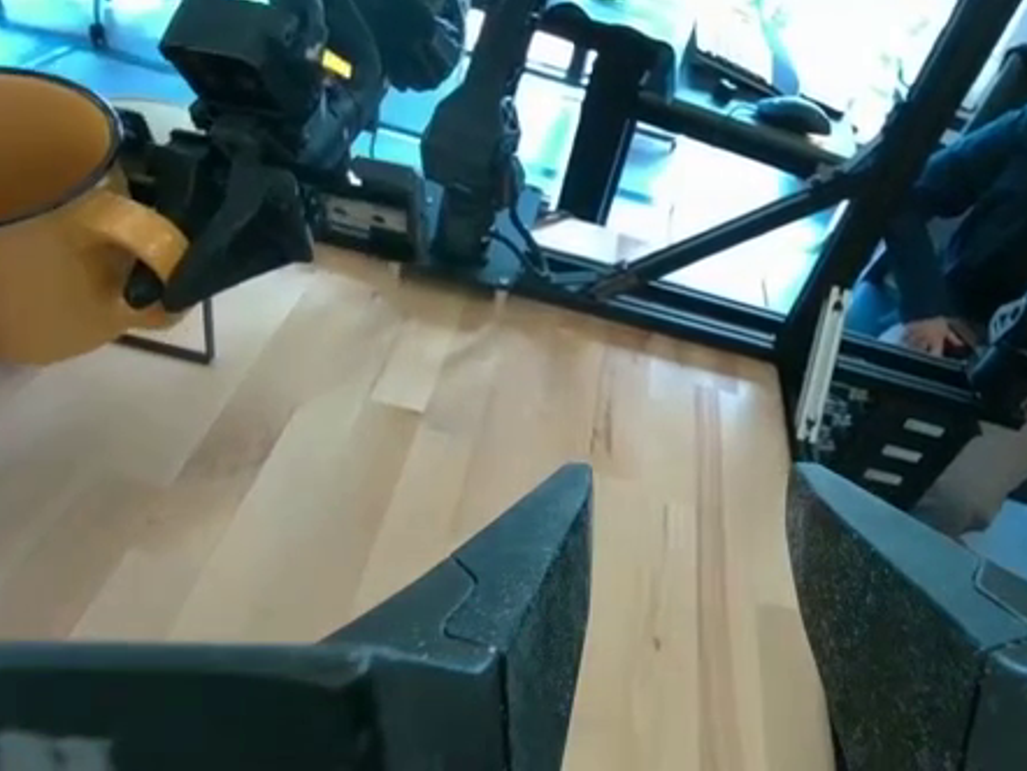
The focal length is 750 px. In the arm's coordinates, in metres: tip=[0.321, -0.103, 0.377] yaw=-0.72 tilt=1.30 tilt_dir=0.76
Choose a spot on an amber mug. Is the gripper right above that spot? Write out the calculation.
Amber mug: pixel (15, 235)
Where the gripper would land: below the picture
Offset right in the picture ≈ -0.223 m
Offset up in the picture ≈ 0.192 m
Picture right, in the arm's axes = (cos(yaw), sin(yaw)) = (cos(-0.72), sin(-0.72)) = (0.752, -0.659)
Picture up, in the arm's axes = (-sin(yaw), cos(yaw)) = (0.659, 0.752)
Move = offset right · picture right + offset up · picture up = -0.223 · (0.752, -0.659) + 0.192 · (0.659, 0.752) = (-0.041, 0.291) m
New position = tip + move = (0.321, -0.103) + (-0.041, 0.291) = (0.280, 0.188) m
Distance to move = √((-0.041)² + 0.291²) = 0.294 m
Lined up (within 0.02 m)? 0.294 ≥ 0.02, so no
